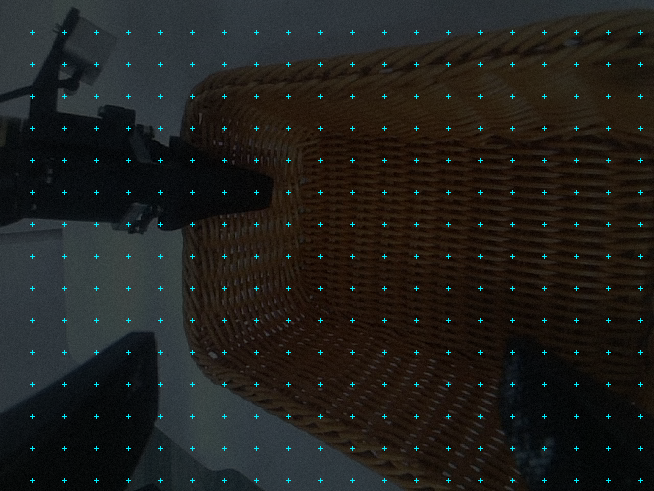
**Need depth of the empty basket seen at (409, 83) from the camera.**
22.4 cm

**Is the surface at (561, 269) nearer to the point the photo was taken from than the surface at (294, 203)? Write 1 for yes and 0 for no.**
1

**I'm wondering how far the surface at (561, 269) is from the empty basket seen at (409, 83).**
11.9 cm

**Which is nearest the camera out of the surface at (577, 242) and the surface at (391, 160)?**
the surface at (577, 242)

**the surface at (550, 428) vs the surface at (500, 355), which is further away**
the surface at (500, 355)

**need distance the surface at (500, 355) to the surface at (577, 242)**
7.3 cm

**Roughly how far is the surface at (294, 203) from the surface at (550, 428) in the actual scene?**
28.4 cm

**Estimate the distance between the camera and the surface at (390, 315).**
33.0 cm

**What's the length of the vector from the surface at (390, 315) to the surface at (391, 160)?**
9.7 cm

